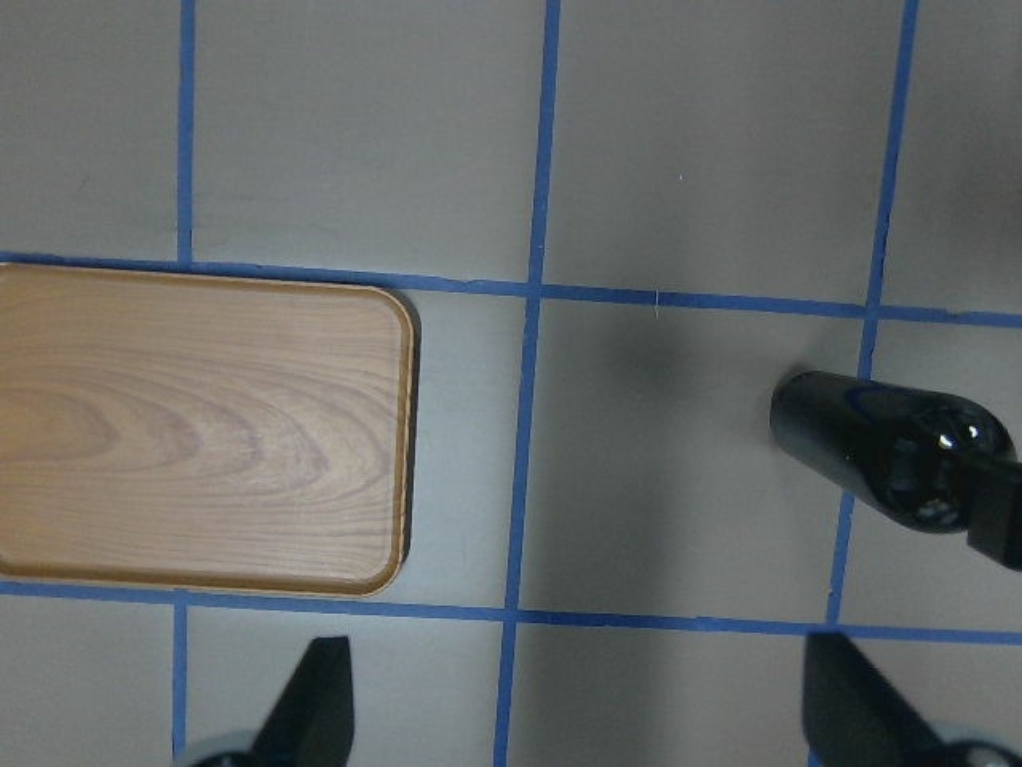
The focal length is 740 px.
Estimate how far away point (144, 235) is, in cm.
50.7
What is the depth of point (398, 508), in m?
0.53
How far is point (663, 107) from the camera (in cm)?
50.6
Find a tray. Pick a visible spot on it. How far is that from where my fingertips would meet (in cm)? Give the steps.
Where the fingertips would meet: at (572, 651), depth: about 16.0 cm
Tray: at (208, 430), depth: about 52.3 cm
Ahead = object depth - fingertip depth = 52.3 - 16.0 = 36.3 cm
Right of the fingertips: about -23.1 cm
Down from the fingertips: about -2.4 cm
Distance = sqrt(ahead^2 + right^2 + down^2) = sqrt(36.3^2 + (-23.1)^2 + (-2.4)^2) = 43.1 cm
